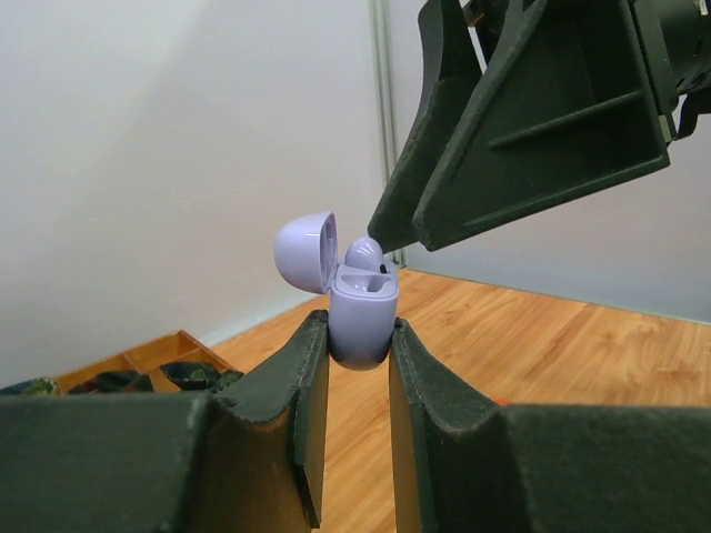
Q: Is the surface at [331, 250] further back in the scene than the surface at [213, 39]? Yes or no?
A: No.
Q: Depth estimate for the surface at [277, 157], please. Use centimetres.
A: 79.3 centimeters.
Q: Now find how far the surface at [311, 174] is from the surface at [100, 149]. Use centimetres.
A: 37.9 centimeters.
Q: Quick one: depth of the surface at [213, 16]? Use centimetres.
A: 66.5 centimeters.
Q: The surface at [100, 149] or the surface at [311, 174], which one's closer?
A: The surface at [100, 149].
